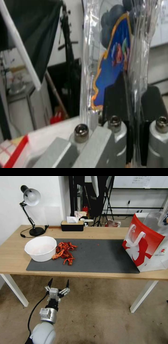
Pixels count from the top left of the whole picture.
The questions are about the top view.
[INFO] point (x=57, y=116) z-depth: 101 in
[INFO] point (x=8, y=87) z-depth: 67 in
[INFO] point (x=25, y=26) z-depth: 43 in
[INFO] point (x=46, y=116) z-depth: 95 in
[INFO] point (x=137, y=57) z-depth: 5 in
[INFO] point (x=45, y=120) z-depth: 90 in
